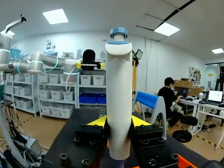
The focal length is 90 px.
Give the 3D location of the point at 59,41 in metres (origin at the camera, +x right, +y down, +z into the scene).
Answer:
(-1.735, -1.352, 2.498)

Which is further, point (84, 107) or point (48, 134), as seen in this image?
point (84, 107)

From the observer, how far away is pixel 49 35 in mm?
2423

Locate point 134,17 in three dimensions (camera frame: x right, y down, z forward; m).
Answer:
(0.529, -1.617, 1.841)

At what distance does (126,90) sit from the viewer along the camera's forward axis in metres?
0.081

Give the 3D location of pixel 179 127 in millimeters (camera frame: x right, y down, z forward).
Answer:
(1627, 1092, 1703)

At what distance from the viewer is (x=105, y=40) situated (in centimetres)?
270.2

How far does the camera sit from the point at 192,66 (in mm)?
3259

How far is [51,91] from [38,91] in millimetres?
436

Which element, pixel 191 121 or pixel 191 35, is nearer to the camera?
pixel 191 121

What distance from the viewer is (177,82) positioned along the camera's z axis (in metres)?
2.798

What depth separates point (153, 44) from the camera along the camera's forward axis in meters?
2.938

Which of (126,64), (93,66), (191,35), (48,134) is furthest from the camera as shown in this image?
(191,35)

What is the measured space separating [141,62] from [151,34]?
3.366 feet

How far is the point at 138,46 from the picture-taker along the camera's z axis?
9.382 feet

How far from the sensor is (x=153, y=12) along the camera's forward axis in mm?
1502

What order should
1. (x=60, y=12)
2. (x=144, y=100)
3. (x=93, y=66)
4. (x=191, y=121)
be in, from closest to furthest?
(x=93, y=66) → (x=144, y=100) → (x=191, y=121) → (x=60, y=12)

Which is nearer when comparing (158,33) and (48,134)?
(48,134)

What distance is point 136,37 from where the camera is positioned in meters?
2.838

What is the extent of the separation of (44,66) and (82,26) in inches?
60.95

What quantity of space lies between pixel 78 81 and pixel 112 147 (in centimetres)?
221.3

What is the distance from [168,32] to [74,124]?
3107 millimetres

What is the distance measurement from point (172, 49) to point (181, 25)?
158.0cm
